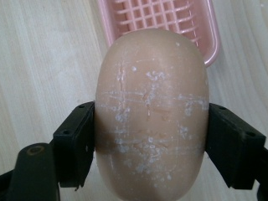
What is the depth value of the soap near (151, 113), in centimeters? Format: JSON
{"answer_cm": 7.6}
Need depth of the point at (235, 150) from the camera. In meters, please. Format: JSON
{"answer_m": 0.070}
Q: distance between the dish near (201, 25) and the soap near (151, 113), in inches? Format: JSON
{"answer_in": 4.2}
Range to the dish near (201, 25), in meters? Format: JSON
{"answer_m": 0.146}
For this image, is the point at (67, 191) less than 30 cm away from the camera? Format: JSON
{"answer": true}
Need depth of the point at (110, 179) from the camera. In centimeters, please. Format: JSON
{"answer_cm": 8.5}
